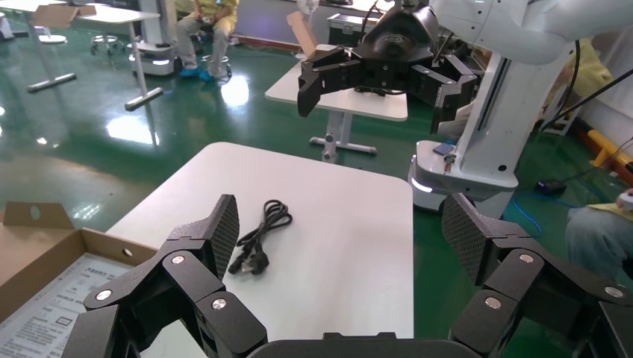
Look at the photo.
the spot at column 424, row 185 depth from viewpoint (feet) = 6.4
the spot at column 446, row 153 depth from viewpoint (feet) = 6.7
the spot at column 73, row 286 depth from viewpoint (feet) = 1.7
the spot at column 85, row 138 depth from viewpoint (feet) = 7.8
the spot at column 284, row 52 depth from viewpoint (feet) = 17.1
